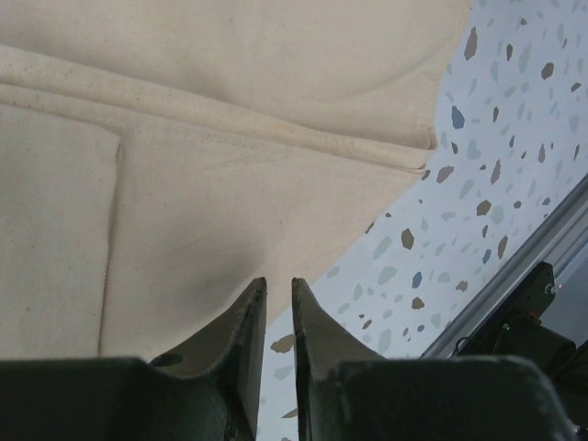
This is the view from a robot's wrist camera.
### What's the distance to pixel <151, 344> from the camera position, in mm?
175 millimetres

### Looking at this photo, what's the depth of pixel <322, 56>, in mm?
196 millimetres

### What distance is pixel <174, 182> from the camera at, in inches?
6.2 inches

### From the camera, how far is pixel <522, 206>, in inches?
14.6 inches

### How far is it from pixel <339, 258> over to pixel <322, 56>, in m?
0.133 metres

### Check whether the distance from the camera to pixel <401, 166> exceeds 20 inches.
no

